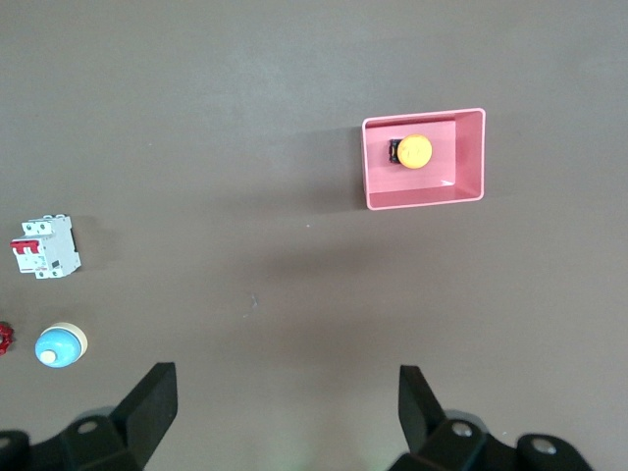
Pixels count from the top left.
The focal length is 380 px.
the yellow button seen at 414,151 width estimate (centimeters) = 4
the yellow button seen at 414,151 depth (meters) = 0.43
